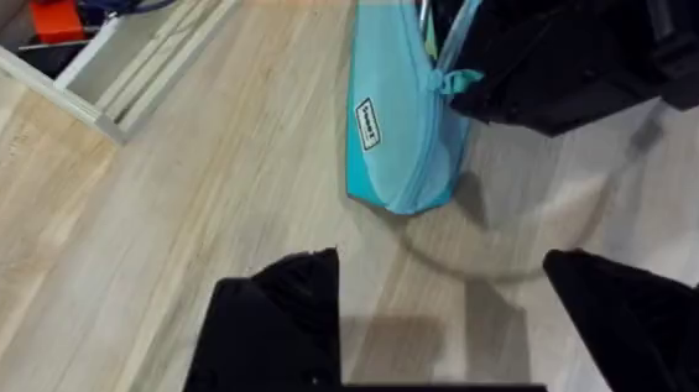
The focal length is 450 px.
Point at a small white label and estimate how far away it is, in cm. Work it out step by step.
Location: (365, 113)
Endpoints: (363, 101), (373, 147)
Span in the image = √((373 − 363)² + (147 − 101)²) = 47 px
Real span ≈ 3.3 cm
Distance from the camera = focal length × real span / span in the image = 450 × 3.3 / 47 = 31.6 cm
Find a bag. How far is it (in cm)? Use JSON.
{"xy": [407, 130], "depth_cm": 27.2}
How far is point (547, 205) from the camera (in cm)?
33.7
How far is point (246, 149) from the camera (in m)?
0.348
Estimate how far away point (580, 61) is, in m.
0.182
